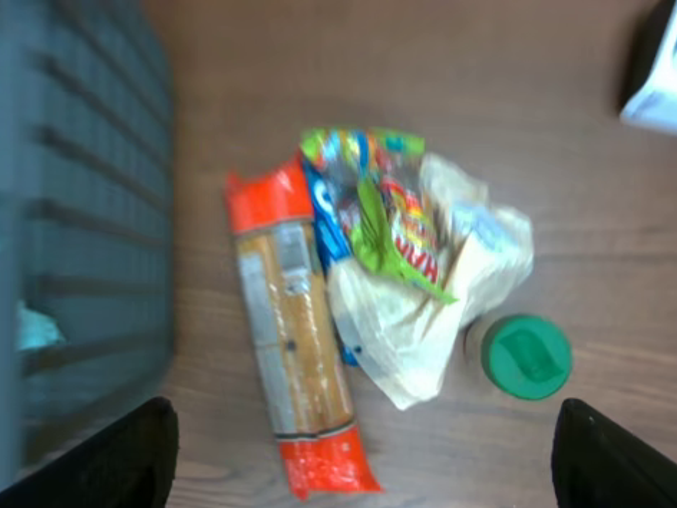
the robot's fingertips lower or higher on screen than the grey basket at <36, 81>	lower
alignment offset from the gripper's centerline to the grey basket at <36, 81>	left by 150 millimeters, up by 52 millimeters
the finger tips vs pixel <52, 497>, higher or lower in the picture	higher
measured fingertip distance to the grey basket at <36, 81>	226 millimeters
